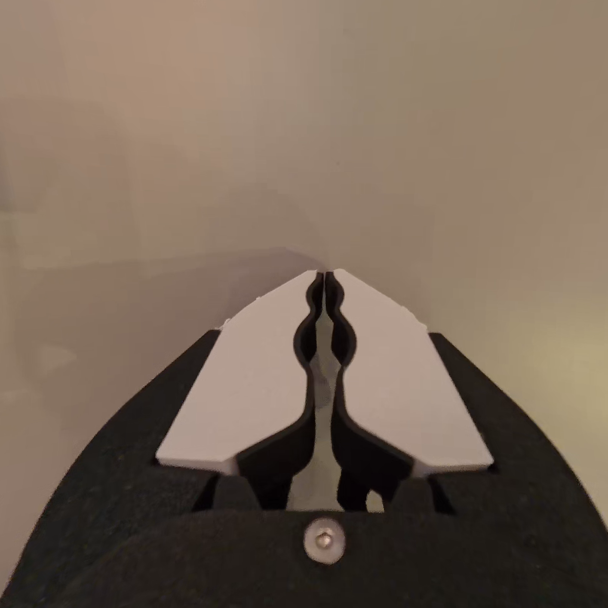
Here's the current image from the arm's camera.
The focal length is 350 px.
Q: How far away from the viewer does the point at (342, 417) sit?
A: Estimated at 7.1 cm.
Q: What is the true 3D distance from the point at (564, 182) to the point at (318, 212)?
A: The distance is about 10.2 cm.
Q: what is distance between the point at (456, 53) and the point at (281, 364)
A: Close to 14.2 cm.
Q: How far back is the point at (81, 79) relative to the point at (281, 364), as seen by the camera?
A: Something like 6.3 cm.
